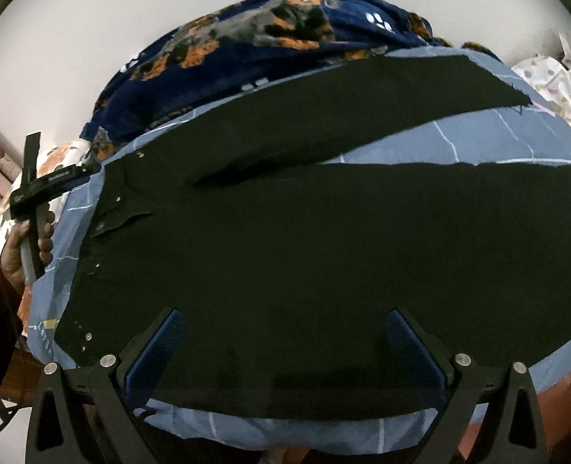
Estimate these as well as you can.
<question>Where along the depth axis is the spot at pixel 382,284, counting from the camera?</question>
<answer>16 centimeters</answer>
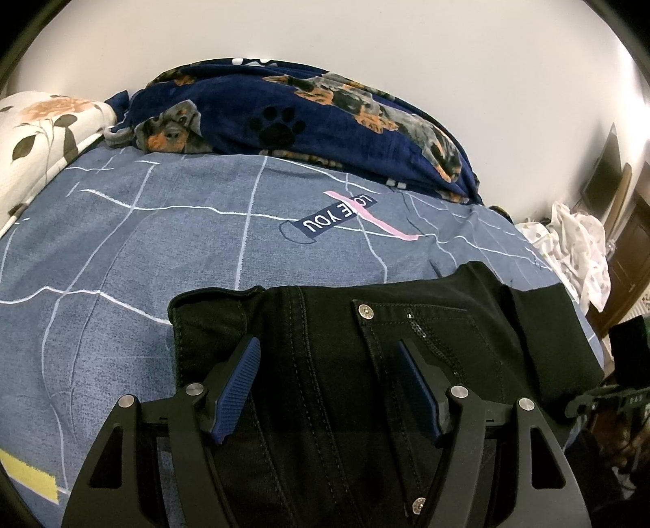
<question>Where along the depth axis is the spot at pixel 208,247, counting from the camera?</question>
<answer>19 centimeters</answer>
